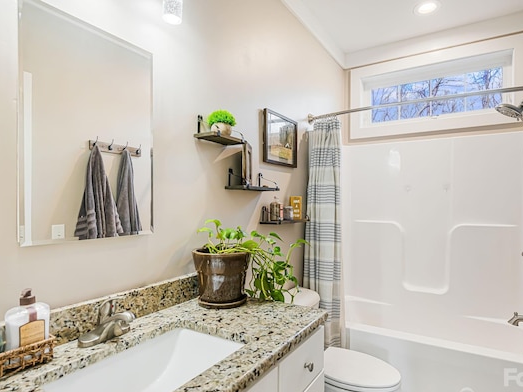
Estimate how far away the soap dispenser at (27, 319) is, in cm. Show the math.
Edge pixels: (27, 288), (27, 345)
Real size ~ 13.9 cm
Size in the image = 345 - 288 = 57 px
Focal length ~ 320 px
Distance = focal length * real size / size in the image = 320 * 13.9 / 57 = 78.0 cm
